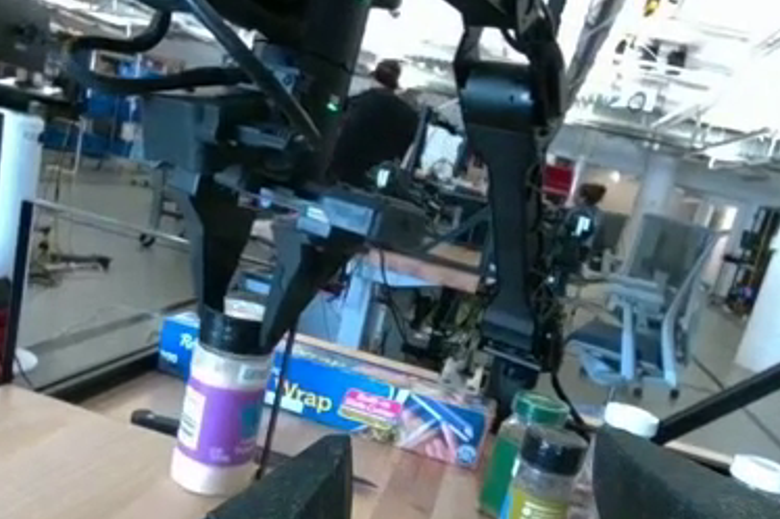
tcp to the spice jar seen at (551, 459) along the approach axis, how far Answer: Approximately 30.7 centimetres
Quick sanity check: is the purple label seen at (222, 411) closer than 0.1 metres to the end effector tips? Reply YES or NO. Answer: NO
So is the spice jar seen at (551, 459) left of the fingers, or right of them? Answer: Right
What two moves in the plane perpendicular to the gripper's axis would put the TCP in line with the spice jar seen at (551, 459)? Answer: 8.8 centimetres right, 17.4 centimetres down
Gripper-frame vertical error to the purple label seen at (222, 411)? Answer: 11.8 centimetres down
